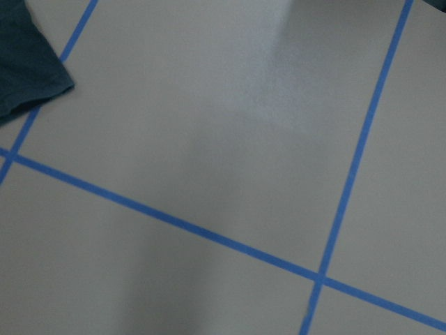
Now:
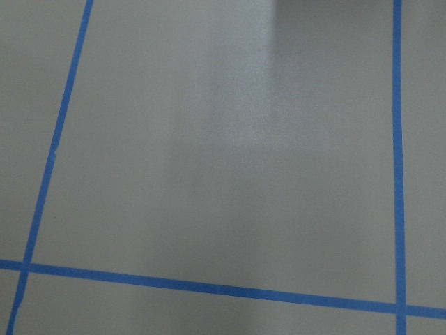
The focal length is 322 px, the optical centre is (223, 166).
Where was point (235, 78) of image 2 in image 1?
[241, 46]
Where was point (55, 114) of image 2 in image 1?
[71, 30]
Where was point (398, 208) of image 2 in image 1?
[344, 196]
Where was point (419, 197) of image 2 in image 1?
[364, 193]
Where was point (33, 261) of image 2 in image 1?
[19, 153]
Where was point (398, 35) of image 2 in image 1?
[394, 51]
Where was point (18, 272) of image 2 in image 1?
[3, 158]
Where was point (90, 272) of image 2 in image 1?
[67, 176]
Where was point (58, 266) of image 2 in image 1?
[40, 163]
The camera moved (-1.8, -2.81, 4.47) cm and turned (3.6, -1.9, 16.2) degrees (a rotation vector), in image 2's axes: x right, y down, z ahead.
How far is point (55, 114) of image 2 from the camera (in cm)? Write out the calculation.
In image 1: (71, 30)
Lens distortion: small
Corrected for the turn = (71, 30) rotated by (-3.6, 1.9, -16.2) degrees = (59, 99)
Parallax in y = 99 - 114 = -15 px
Pixels from centre = 99 - 166 = -67 px
Depth = (focal length × move down - pixels from centre × move ahead) / parallax = (322 × (-2.81) - (-67) × 4.47) / (-15) = (-904.82 - (-299.49)) / (-15) = -605.33 / (-15) = 40.4 cm
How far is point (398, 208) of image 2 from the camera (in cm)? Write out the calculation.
In image 1: (344, 196)
Lens distortion: small
Corrected for the turn = (344, 196) rotated by (-3.6, 1.9, -16.2) degrees = (363, 180)
Parallax in x = 363 - 398 = -35 px
Pixels from centre = 363 - 223 = 140 px
Depth = (focal length × move right - pixels from centre × move ahead) / parallax = (322 × (-1.8) - 140 × 4.47) / (-35) = (-579.6 - 625.8) / (-35) = -1205.4 / (-35) = 34.4 cm
